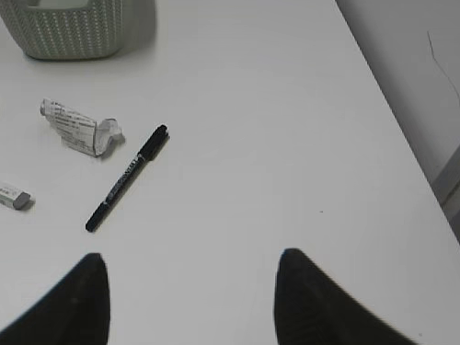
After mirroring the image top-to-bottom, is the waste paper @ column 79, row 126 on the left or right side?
left

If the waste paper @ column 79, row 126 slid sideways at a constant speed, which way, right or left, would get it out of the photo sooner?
left

